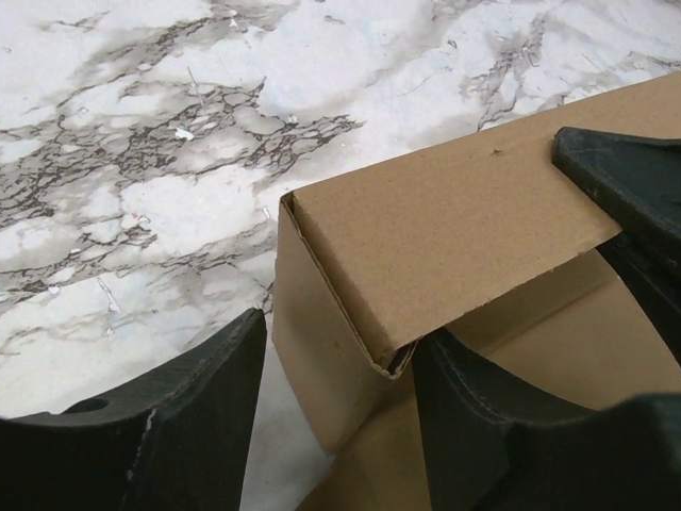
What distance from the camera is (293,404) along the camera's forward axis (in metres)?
0.178

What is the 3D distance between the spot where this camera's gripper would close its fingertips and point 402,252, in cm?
4.7

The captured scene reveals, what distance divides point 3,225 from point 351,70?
0.616 ft

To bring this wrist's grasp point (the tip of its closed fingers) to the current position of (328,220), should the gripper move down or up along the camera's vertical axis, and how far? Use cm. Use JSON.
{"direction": "up", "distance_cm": 2.9}

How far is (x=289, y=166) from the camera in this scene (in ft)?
0.750

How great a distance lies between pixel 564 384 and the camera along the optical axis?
7.99 inches

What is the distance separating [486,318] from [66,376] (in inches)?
6.69

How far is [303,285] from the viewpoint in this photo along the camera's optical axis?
0.412ft

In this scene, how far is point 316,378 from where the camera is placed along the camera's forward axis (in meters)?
0.144

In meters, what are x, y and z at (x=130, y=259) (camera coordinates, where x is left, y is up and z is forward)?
(0.086, -0.002, 0.191)

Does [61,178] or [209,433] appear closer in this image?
[209,433]

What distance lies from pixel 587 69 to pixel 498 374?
311 millimetres

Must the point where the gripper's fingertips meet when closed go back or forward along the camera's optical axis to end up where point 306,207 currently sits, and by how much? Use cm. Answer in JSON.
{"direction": "back", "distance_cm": 3.2}

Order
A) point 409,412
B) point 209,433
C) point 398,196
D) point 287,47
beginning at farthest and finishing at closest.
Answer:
point 287,47, point 409,412, point 398,196, point 209,433

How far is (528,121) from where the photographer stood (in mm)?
144

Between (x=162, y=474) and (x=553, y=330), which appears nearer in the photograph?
(x=162, y=474)

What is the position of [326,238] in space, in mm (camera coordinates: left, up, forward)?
(3, 4, 112)

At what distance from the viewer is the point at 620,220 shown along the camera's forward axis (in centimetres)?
11.8

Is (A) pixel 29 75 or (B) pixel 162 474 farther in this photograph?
(A) pixel 29 75

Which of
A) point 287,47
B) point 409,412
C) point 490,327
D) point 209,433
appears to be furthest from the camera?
point 287,47

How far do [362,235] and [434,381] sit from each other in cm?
3.8

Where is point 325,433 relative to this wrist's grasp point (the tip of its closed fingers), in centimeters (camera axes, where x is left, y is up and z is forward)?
(0.4, -4.2, 1.1)

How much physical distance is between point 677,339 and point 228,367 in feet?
0.365

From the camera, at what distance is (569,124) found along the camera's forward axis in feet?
0.476

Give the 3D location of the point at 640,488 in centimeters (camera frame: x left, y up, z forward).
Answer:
(-2.4, -1.8, 3.5)

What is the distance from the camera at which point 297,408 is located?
17.7 cm
